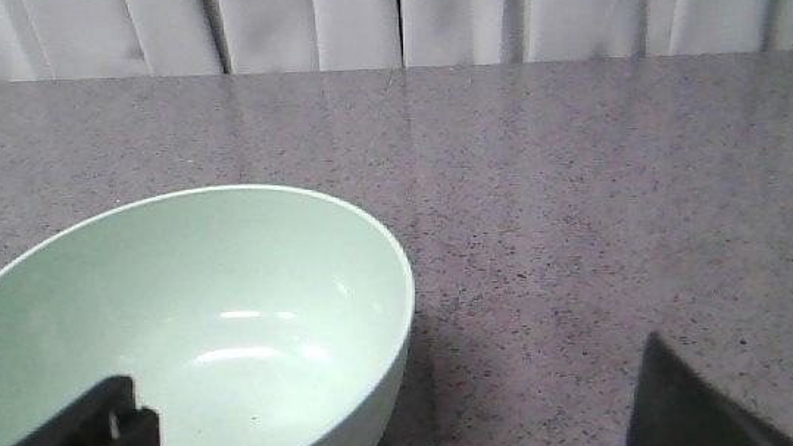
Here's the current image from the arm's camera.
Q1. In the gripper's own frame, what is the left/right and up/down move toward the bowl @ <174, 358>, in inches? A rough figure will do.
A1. left by 4 in / down by 5 in

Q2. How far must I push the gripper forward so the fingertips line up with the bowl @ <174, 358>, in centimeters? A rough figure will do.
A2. 24 cm

